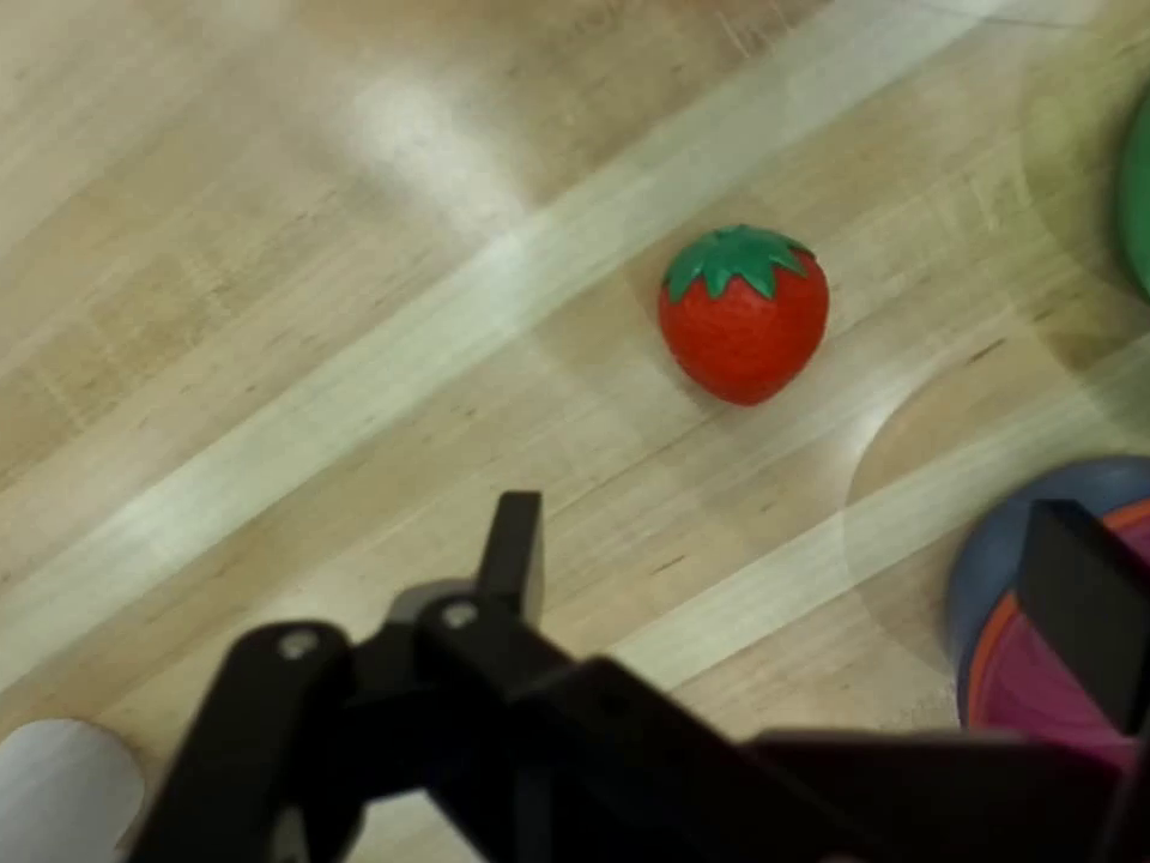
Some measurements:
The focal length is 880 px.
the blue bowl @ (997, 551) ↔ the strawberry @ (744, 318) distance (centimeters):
11.8
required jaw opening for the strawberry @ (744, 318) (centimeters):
4.4
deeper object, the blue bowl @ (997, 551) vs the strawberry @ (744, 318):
blue bowl
